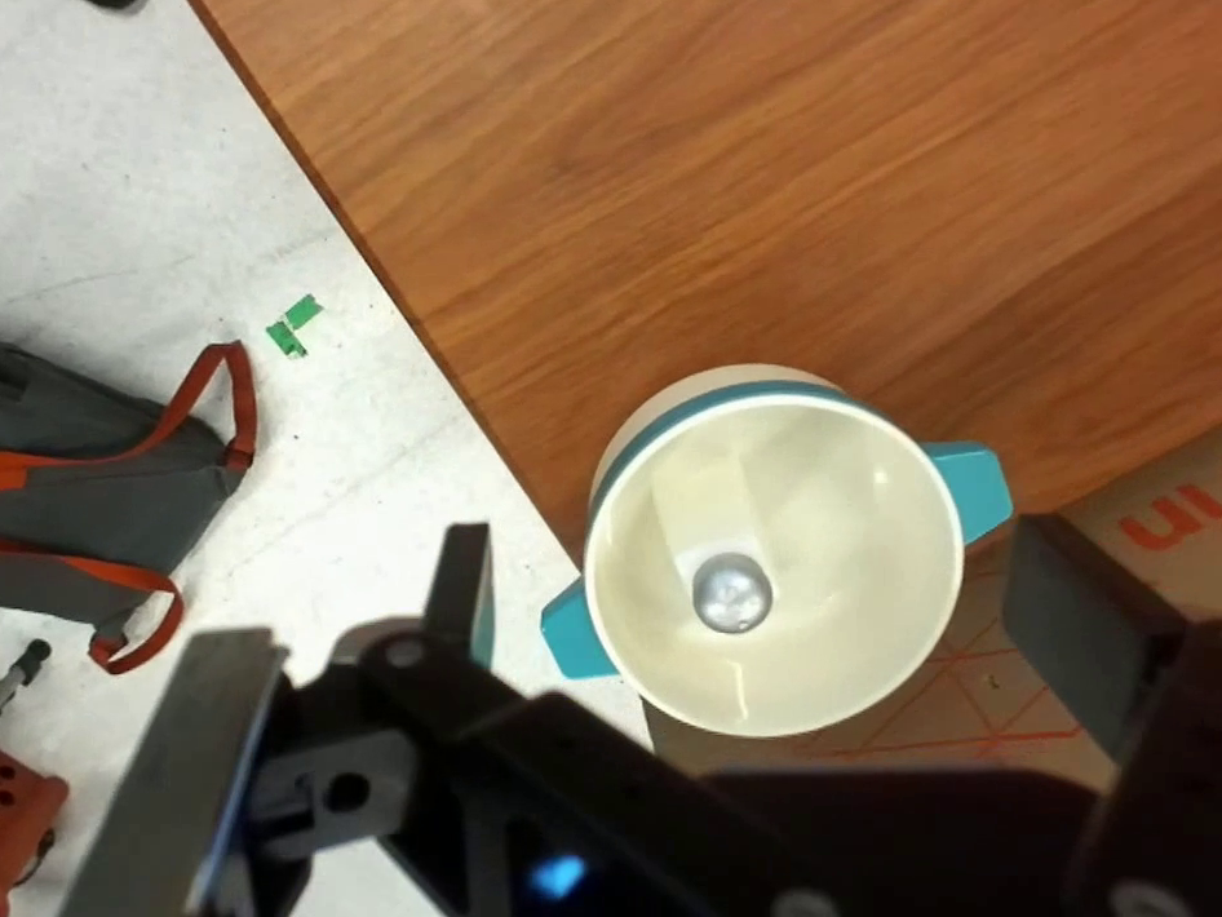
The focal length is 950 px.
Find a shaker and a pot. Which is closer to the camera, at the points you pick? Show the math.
Shaker: pixel (716, 535), depth ~ 31.6 cm
Pot: pixel (868, 554), depth ~ 36.3 cm
Compare the depths: 31.6 < 36.3
Closer to the camera: shaker
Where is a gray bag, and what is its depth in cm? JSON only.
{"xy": [53, 505], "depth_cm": 98.7}
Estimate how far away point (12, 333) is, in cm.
109.1
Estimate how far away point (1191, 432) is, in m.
0.360
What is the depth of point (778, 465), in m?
0.364
